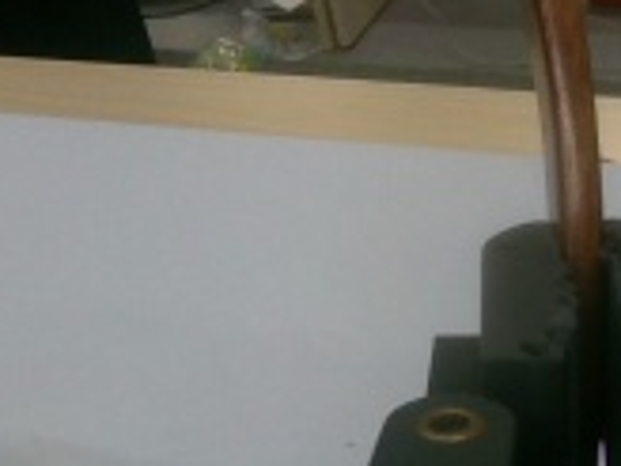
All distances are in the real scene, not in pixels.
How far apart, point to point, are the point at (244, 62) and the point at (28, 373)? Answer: 166.0 cm or so.
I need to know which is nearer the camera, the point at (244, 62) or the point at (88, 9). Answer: the point at (88, 9)
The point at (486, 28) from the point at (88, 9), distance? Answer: Straight line: 85.7 cm.
